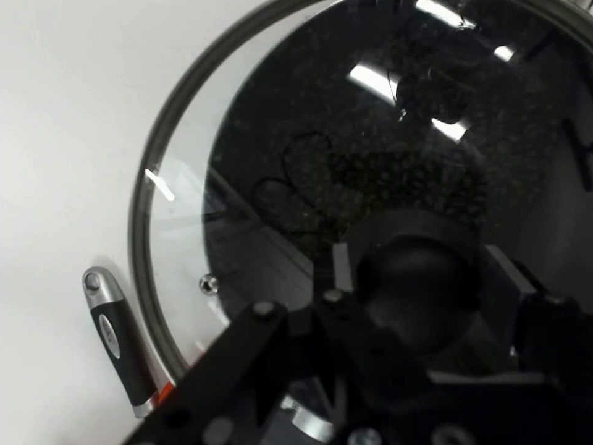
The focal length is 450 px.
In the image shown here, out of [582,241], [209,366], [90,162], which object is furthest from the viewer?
[90,162]

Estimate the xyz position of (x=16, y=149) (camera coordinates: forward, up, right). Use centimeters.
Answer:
(39.8, 6.1, -23.3)

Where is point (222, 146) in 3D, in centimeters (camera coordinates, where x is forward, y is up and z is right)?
(24.0, 4.0, -3.9)

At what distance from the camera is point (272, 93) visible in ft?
0.77

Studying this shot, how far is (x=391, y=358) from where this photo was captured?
3.70 inches

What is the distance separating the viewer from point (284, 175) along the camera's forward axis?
243 mm

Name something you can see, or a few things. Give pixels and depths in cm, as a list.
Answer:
- knob (419, 279): 16.4 cm

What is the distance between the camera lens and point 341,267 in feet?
0.48

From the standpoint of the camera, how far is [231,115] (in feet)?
0.78

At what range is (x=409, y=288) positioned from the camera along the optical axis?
0.539 feet

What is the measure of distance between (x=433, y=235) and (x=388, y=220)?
20mm

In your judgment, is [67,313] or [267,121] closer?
[267,121]

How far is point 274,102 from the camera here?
0.771 feet

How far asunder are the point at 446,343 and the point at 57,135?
0.36 m

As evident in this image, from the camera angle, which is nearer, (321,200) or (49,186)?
(321,200)

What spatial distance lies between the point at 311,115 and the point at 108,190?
0.738 ft

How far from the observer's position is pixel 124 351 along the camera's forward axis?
15.34 inches
